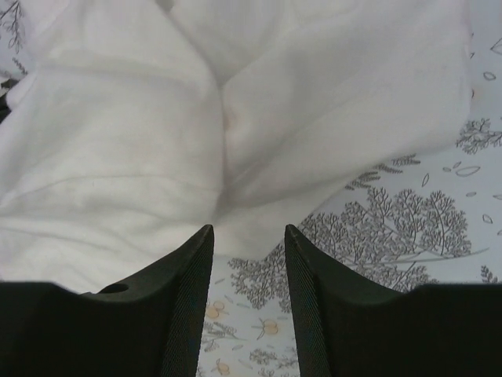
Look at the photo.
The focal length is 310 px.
Query: distance left right from fingers to the white cloth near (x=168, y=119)?
Result: left by 4.7 cm
Query: find the forward offset of the white cloth from the fingertips along the gripper's axis
Result: ~6.6 cm
